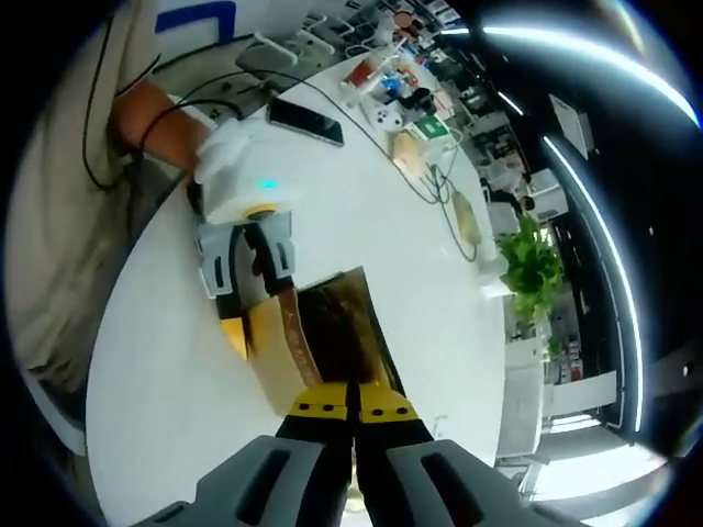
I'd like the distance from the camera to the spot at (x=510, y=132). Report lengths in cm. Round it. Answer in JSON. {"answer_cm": 417}
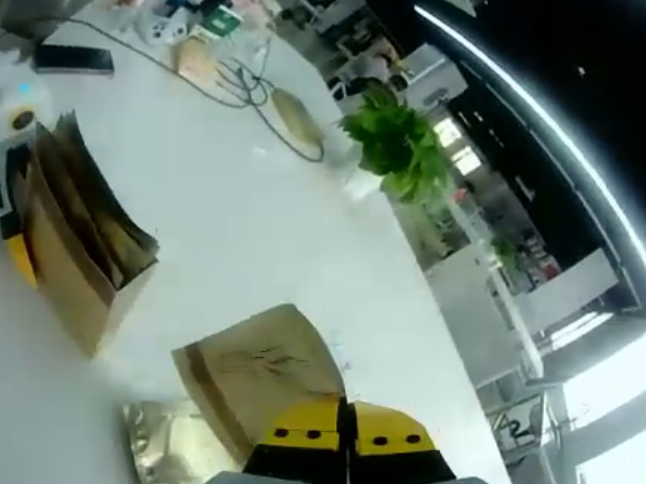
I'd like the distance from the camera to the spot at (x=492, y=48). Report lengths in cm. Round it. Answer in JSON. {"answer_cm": 317}
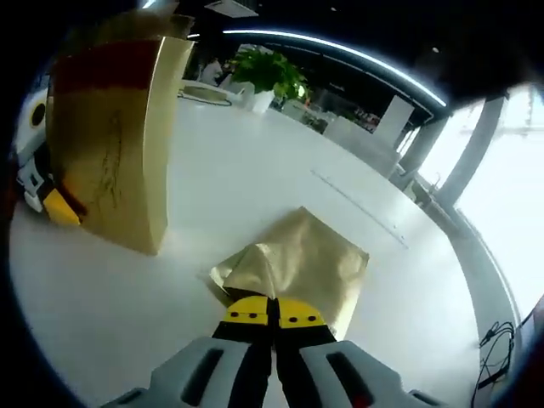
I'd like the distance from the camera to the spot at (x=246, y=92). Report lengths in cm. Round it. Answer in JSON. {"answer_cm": 67}
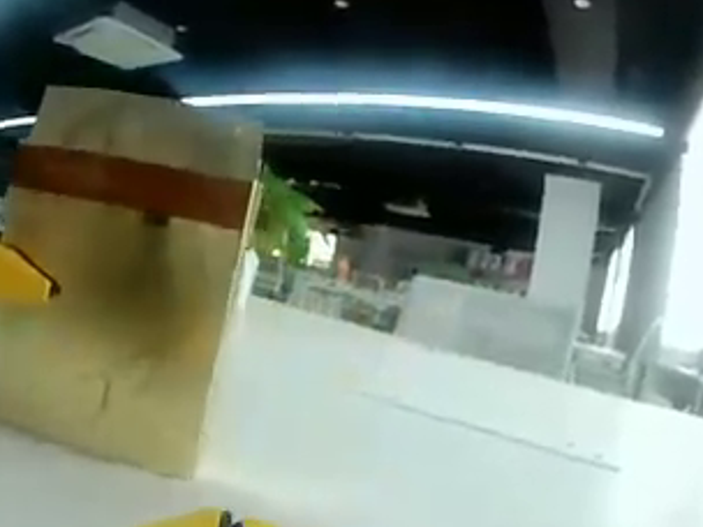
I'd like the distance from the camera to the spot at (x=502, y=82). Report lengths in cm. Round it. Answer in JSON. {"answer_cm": 386}
